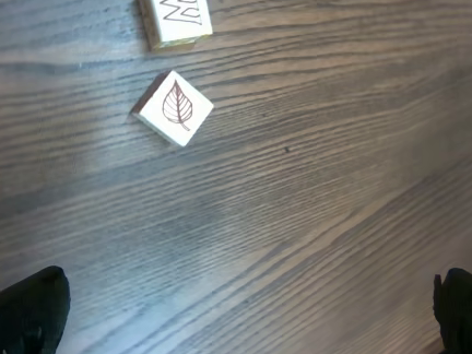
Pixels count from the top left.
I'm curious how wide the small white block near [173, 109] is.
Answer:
about 3.0cm
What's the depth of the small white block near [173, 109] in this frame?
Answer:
about 18.8cm
